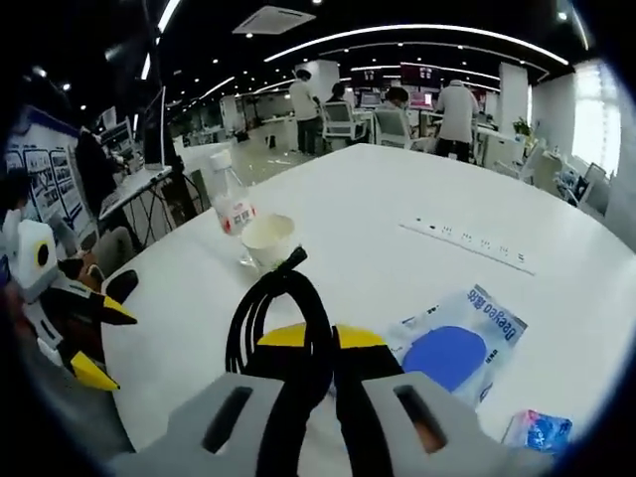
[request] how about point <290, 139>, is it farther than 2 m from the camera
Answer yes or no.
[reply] yes
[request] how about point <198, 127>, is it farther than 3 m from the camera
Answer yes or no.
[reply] yes
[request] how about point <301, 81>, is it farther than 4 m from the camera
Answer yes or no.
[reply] no
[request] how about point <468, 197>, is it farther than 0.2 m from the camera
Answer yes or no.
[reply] yes
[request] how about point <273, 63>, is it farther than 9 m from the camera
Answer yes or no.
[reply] no
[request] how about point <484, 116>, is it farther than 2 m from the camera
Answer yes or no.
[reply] yes
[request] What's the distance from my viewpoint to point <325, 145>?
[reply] around 3.17 m
